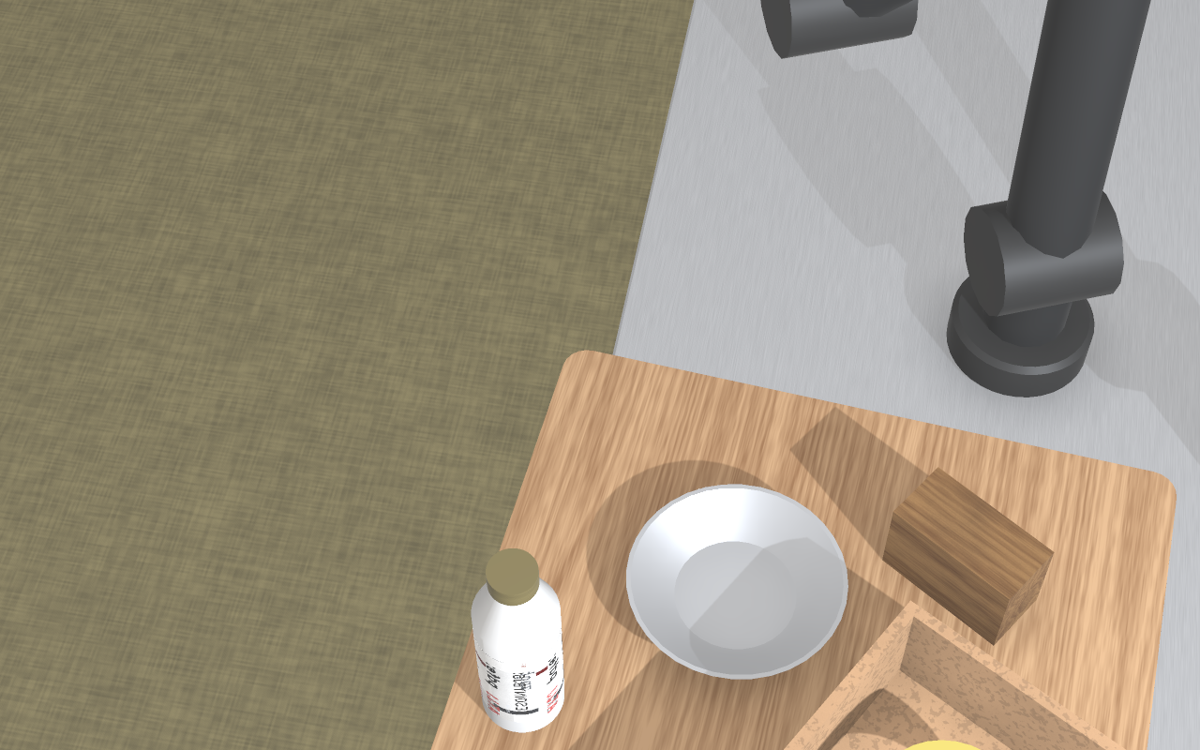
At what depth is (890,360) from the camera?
1.369 m

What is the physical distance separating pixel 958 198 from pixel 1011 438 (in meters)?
0.215

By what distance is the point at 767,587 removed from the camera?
4.137 ft

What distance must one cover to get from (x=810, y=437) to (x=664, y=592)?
0.161m

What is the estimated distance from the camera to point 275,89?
264.4cm

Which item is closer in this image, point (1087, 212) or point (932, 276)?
point (1087, 212)

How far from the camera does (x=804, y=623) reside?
1.239 metres

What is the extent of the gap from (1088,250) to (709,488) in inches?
11.43

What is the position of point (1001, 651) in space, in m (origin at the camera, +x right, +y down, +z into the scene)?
(0.256, 0.176, 1.238)

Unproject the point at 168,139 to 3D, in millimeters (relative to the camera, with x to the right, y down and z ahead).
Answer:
(-576, -315, 2593)

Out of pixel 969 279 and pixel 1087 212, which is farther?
pixel 969 279

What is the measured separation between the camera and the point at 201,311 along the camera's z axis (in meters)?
2.428

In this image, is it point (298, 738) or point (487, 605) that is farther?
point (298, 738)

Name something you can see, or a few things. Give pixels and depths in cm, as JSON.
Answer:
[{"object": "bottle", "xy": [518, 643], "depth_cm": 111.5}, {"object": "plate", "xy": [737, 581], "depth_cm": 126.3}]

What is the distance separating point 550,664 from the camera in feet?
3.775

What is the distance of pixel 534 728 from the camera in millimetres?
1207

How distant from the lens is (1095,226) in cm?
125.8

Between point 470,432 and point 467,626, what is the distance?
260 millimetres
